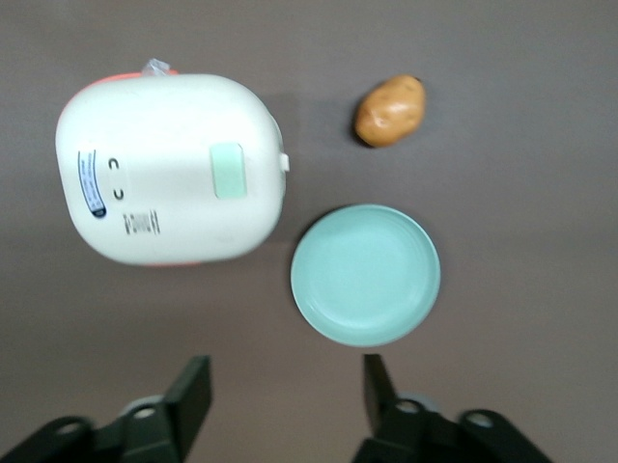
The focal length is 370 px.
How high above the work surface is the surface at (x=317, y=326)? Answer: 1.5 centimeters.
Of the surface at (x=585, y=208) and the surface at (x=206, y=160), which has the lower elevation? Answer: The surface at (x=585, y=208).
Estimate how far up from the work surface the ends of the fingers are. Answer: 35.4 centimeters.
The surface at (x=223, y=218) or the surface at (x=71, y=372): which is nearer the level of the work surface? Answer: The surface at (x=71, y=372).
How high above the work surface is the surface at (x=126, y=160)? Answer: 18.7 centimeters.
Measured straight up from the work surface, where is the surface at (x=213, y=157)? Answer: 18.7 centimeters.
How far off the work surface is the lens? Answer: 49.6 centimeters.
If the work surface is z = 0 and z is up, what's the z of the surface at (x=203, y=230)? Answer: 18.3 centimeters.
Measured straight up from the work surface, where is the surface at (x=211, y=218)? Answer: 18.4 centimeters.
